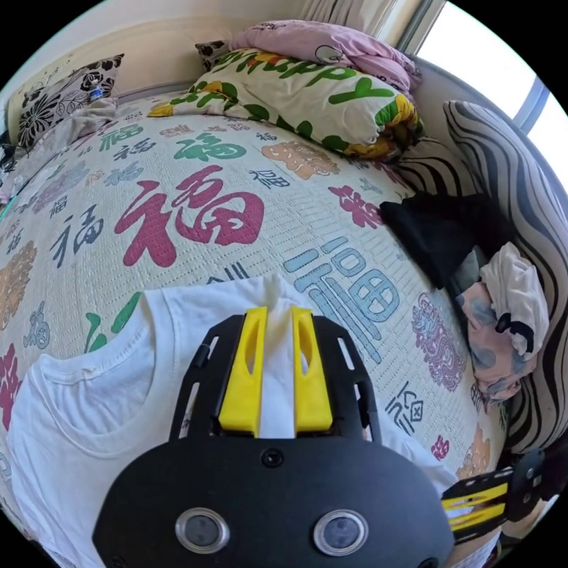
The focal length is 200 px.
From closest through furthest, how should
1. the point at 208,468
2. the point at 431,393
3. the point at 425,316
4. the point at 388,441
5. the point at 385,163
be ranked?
1. the point at 208,468
2. the point at 388,441
3. the point at 431,393
4. the point at 425,316
5. the point at 385,163

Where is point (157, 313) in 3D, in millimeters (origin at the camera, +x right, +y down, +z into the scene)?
(-124, 27, 165)

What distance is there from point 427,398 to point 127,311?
0.39 meters

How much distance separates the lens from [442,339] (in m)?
0.26

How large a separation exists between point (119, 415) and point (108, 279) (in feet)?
0.50

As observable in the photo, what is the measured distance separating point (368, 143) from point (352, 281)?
428 mm

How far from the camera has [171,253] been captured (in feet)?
0.68

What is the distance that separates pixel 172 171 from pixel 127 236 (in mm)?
165

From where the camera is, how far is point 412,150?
513 mm

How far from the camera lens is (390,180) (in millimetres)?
514

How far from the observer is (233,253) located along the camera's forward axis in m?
0.23

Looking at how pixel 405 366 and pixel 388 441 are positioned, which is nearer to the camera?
pixel 388 441

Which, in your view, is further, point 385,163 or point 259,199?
point 385,163

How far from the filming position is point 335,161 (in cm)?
46.2

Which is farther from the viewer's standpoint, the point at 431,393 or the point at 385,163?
the point at 385,163

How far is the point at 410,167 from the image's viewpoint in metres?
0.52

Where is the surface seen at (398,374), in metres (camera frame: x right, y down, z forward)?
(0.146, 0.110, 0.204)

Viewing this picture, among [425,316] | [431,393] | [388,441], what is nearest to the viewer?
[388,441]

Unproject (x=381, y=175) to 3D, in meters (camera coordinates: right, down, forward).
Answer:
(0.295, -0.335, 0.510)

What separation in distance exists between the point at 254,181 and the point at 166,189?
0.15 m

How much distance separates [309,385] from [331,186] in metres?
0.40

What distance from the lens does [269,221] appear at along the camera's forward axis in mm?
269

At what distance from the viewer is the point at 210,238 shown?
23.0 centimetres
